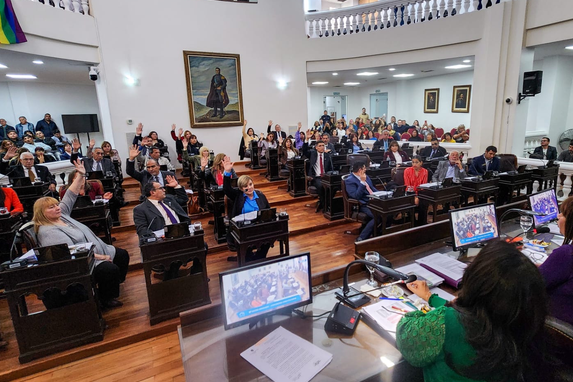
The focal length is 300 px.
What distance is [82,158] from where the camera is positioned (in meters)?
6.01

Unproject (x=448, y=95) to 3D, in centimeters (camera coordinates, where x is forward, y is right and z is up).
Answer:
(1127, 618, 366)

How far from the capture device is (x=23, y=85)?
931cm

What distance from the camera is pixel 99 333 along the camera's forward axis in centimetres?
274

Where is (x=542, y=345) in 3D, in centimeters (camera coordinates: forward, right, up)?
(117, 98, -59)

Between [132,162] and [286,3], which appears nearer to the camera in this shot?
[132,162]

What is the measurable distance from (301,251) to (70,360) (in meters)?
2.75

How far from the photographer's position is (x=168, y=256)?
2.91 metres

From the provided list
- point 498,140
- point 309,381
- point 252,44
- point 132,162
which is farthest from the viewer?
point 252,44

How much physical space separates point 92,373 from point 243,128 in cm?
718

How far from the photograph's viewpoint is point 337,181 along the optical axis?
520 cm

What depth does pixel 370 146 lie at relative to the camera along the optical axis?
9.87 metres

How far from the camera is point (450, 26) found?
736 centimetres

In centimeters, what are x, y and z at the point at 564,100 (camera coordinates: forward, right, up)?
(824, 777, 254)

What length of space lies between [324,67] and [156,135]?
5.49m

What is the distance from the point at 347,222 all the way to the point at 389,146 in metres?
2.44

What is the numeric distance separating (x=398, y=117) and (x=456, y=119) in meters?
2.58

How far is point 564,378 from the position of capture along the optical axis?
117 cm

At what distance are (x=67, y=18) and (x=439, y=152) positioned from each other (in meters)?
8.75

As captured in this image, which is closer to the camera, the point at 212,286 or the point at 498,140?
the point at 212,286

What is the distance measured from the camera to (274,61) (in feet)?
30.3

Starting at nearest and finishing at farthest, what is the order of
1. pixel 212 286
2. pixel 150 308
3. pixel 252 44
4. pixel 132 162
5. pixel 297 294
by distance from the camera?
pixel 297 294, pixel 150 308, pixel 212 286, pixel 132 162, pixel 252 44

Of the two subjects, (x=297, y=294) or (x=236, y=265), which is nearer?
(x=297, y=294)
